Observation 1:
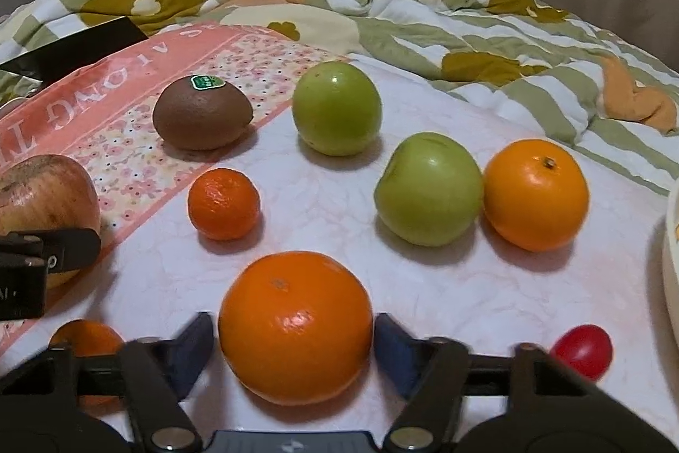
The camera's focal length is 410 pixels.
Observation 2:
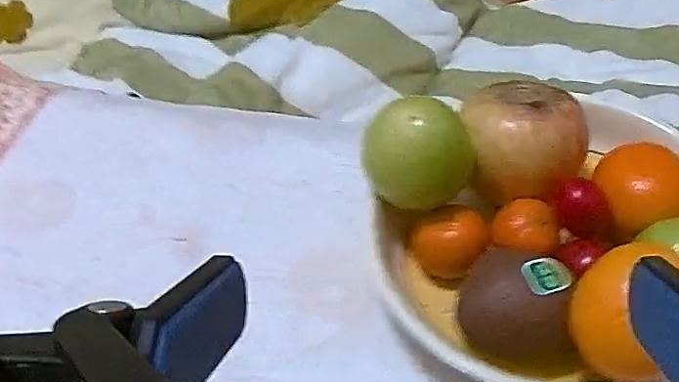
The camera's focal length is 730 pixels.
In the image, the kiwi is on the right.
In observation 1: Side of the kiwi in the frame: left.
